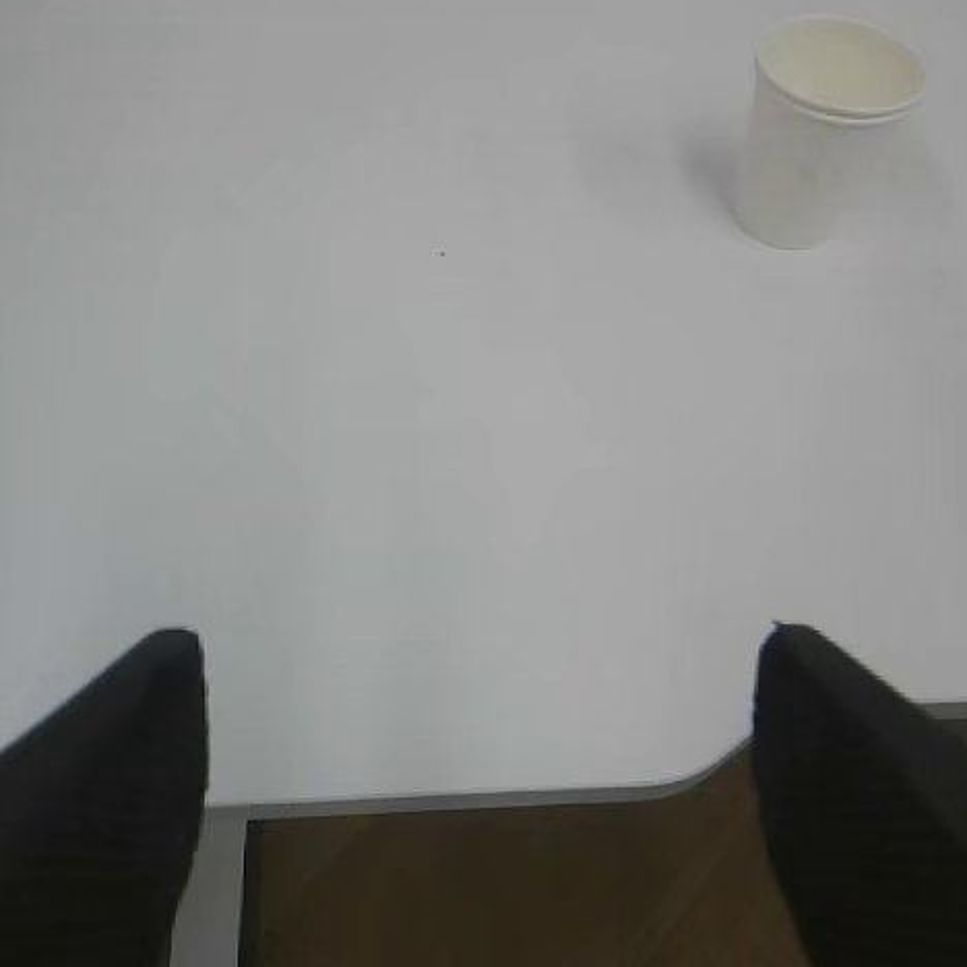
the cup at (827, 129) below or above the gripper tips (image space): above
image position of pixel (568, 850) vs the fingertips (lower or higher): lower
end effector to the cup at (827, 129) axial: 36.3 cm
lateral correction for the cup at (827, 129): 15.4 cm to the right
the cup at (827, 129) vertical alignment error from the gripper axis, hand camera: 3.8 cm up
